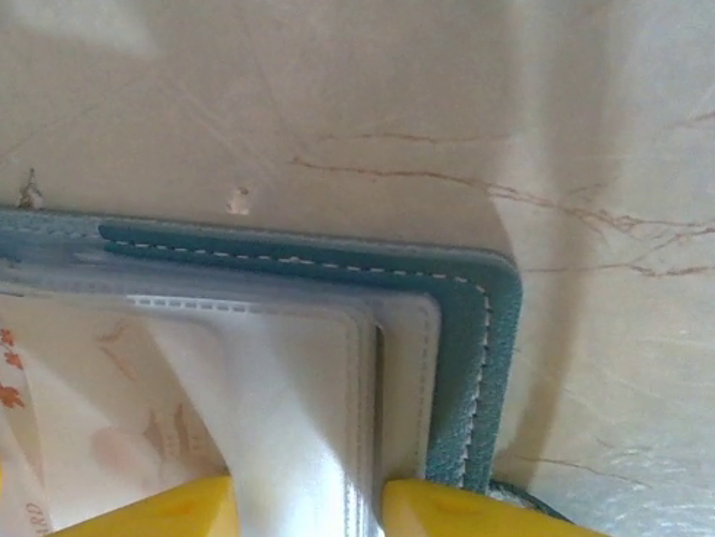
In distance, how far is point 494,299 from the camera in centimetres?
7.3

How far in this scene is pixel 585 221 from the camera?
6.8 centimetres

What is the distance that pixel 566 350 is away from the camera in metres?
0.077

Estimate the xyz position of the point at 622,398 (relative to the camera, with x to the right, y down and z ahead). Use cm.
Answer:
(3.5, 1.8, 8.0)

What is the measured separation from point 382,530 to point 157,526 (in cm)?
3.8

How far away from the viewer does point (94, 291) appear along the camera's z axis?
7.7cm

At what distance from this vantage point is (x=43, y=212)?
82 millimetres

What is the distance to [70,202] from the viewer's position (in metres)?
0.082

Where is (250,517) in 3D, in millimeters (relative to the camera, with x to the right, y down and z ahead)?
(-18, 41, 92)

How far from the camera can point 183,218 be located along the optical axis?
0.079 m

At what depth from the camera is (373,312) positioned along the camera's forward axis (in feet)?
0.241

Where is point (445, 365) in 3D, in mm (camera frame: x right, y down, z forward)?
(12, 13, 77)

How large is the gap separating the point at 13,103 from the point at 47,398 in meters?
0.045

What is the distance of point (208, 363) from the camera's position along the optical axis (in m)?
0.079

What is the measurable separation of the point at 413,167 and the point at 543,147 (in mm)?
14

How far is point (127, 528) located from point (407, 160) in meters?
0.057

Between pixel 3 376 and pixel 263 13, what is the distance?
6.8cm

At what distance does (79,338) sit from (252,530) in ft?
0.142
